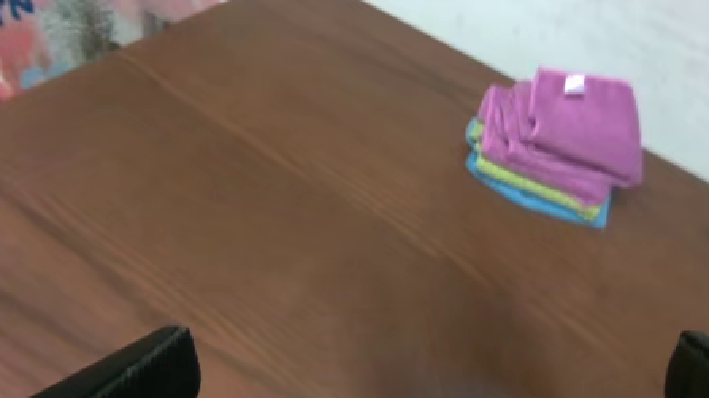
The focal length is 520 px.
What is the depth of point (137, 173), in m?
0.497
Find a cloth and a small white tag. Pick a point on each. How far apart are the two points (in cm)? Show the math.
Cloth: pixel (584, 122), depth ≈ 53.2 cm
Small white tag: pixel (576, 78), depth ≈ 55.2 cm
Difference across the image ≈ 5.0 cm
Depth difference = 55.2 − 53.2 = 2.0 cm
Distance = √(difference across the image² + depth difference²) = √(5.0² + 2.0²) = 5.4 cm
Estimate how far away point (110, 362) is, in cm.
7.6
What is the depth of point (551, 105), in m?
0.538
